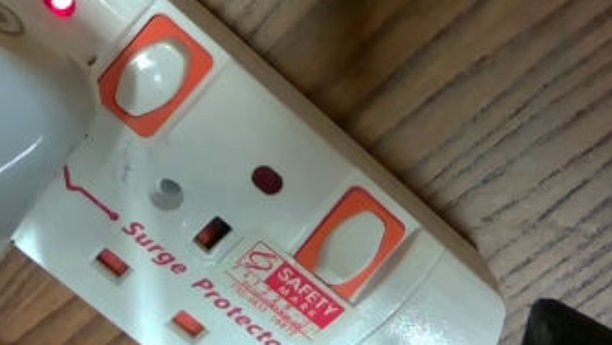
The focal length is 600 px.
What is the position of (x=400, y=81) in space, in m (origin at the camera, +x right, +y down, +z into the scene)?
(0.021, -0.021, 0.138)

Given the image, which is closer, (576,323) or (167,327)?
(576,323)

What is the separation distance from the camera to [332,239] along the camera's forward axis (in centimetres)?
12.7

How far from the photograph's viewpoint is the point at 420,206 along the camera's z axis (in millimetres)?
143

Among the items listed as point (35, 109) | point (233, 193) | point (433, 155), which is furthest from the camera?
point (433, 155)

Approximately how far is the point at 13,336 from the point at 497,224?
5.45 inches

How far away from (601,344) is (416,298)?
0.169ft

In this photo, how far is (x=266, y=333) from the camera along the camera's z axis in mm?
135

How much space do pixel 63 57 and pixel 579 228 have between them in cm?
12.5

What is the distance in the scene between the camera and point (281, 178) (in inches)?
4.82

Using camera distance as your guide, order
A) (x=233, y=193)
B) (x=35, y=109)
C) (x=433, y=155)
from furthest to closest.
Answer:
(x=433, y=155) > (x=233, y=193) > (x=35, y=109)

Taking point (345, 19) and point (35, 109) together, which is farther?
point (345, 19)

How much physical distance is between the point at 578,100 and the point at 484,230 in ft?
0.123

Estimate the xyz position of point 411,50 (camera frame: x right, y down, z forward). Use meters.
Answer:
(0.023, -0.028, 0.135)

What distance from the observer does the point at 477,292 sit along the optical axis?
0.445ft

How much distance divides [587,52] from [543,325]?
0.222ft

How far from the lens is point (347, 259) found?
12.9 centimetres

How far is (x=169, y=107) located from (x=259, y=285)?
0.141 feet

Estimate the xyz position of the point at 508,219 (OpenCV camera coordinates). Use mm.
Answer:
(48, 11, 152)

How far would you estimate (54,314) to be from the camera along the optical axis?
16.8 centimetres

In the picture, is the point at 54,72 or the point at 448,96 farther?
the point at 448,96

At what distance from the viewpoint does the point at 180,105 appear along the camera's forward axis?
0.116m

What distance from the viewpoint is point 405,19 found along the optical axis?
132 millimetres
